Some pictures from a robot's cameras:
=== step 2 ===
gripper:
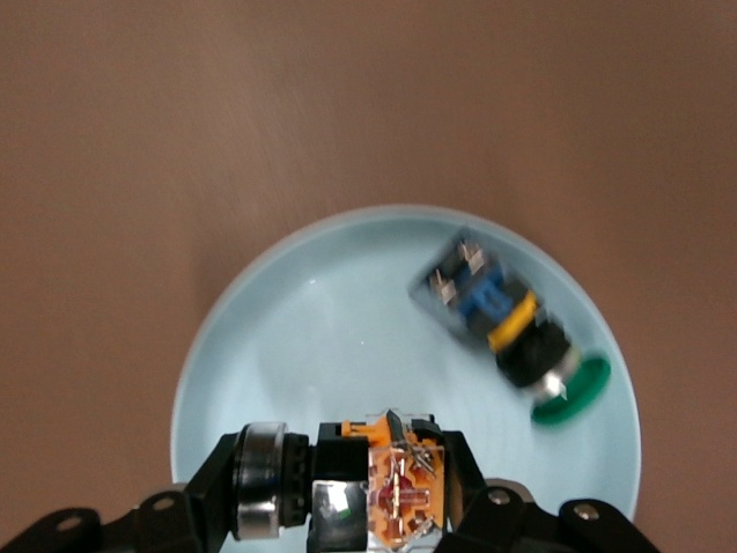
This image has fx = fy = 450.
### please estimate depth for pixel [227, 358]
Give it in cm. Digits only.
19.0

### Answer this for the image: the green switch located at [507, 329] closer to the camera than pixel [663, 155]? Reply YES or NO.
YES

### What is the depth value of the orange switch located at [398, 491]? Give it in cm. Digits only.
12.8

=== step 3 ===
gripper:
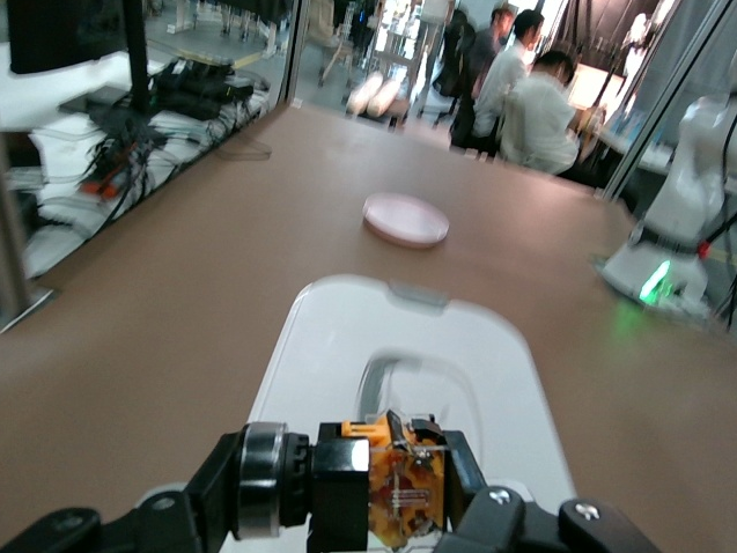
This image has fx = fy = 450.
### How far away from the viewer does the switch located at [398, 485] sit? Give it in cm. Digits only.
12.9

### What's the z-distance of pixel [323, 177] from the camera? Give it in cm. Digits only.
108.5

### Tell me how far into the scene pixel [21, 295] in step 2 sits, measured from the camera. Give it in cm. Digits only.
20.2

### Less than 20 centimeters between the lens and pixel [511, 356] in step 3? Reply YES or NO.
NO

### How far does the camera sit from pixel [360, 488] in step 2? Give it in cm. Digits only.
12.6

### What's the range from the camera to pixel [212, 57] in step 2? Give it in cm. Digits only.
21.4

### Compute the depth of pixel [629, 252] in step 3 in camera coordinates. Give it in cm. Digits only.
98.1

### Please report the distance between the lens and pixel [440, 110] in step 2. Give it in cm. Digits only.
20.9

